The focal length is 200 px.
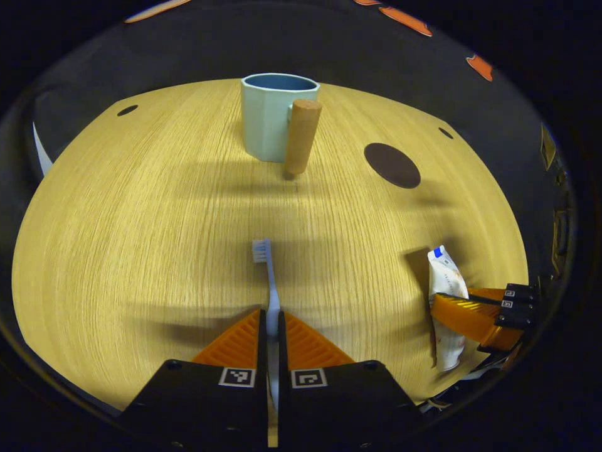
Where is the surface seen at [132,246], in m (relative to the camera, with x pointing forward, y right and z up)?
(0.142, -0.162, -0.022)

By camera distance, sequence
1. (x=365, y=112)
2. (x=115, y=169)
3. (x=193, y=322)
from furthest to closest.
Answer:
(x=365, y=112)
(x=115, y=169)
(x=193, y=322)

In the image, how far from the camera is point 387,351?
145 mm

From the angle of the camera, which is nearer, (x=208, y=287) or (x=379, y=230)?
(x=208, y=287)

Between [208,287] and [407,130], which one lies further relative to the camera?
[407,130]

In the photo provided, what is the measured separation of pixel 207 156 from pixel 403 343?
0.322 meters

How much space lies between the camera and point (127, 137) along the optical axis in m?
0.207

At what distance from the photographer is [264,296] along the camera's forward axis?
0.150m

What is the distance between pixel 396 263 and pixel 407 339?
0.094 m

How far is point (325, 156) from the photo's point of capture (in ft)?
0.788

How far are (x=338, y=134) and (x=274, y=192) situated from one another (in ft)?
0.530

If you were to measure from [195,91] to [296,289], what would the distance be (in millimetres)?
465

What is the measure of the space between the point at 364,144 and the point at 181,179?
0.258m

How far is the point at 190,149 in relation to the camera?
210mm

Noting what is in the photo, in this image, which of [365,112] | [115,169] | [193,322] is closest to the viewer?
[193,322]

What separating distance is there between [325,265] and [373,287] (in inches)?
2.10

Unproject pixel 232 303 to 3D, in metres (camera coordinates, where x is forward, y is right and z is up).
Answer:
(0.142, -0.053, -0.071)

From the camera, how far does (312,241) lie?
0.182m

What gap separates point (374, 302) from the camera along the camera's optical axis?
0.165 metres

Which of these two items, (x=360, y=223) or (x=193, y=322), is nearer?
(x=193, y=322)

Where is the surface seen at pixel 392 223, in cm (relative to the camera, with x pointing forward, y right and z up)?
(21.1, 10.4, 0.4)

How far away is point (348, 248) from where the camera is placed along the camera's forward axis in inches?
7.31

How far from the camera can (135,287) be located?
0.414 feet
